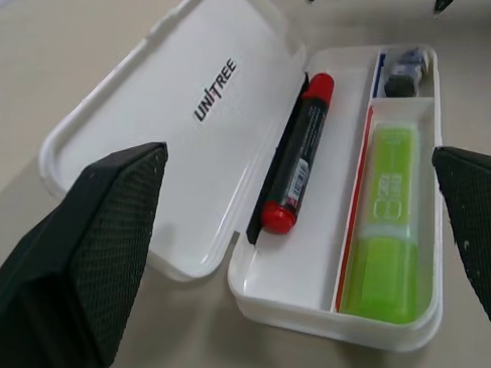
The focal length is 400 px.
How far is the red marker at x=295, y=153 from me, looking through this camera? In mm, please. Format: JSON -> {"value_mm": 210}
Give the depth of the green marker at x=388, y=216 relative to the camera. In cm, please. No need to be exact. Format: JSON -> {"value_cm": 17}
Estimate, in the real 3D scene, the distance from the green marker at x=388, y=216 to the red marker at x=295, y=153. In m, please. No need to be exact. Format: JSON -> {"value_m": 0.06}
